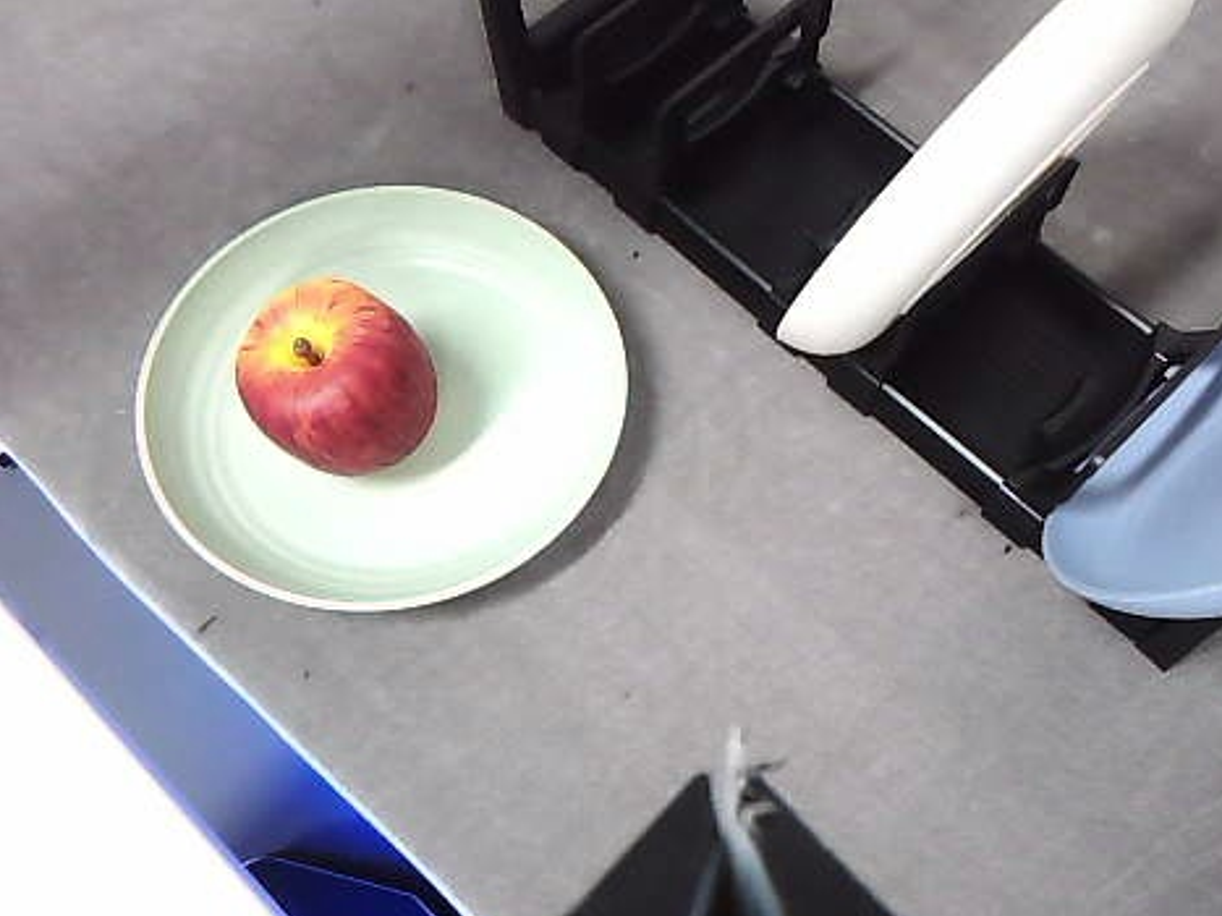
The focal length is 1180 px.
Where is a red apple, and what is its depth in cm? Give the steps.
Position in the image: (338, 375)
Opposite edges: (274, 444), (399, 318)
Size in pixels = √((399 − 274)² + (444 − 318)²) = 177 px
True size ≈ 6.8 cm
Depth = focal length × true size / size in pixels = 1180 × 6.8 / 177 = 45.3 cm
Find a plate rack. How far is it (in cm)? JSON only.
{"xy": [762, 174], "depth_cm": 55.6}
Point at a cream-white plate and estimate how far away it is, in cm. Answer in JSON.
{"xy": [998, 137], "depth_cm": 34.8}
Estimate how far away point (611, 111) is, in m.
0.541
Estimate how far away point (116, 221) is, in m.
0.542
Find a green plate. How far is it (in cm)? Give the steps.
Position in the image: (503, 399)
Opposite edges: (137, 399), (626, 399)
Size in pixels = 626 − 137 = 489 px
True size ≈ 20.0 cm
Depth = focal length × true size / size in pixels = 1180 × 20.0 / 489 = 48.3 cm
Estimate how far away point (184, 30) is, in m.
0.584
